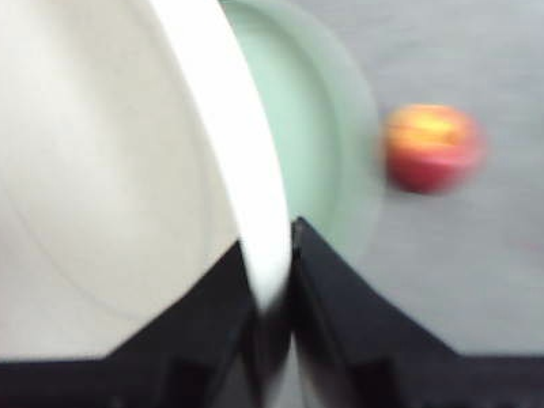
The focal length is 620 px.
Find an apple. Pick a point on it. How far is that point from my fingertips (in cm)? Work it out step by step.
Where the fingertips would meet: pixel (279, 238), depth ≈ 13.3 cm
Apple: pixel (434, 143), depth ≈ 49.9 cm
Forward = object depth - fingertip depth = 49.9 - 13.3 = 36.6 cm
Right of the fingertips ≈ 12.5 cm
Down from the fingertips ≈ -0.3 cm
Straight-line distance = √(forward² + right² + down²) = √(36.6² + 12.5² + (-0.3)²) = 38.7 cm
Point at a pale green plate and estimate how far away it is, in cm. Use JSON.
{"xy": [316, 95], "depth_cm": 36.9}
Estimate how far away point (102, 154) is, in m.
0.167
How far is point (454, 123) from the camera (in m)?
0.516
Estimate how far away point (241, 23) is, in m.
0.386
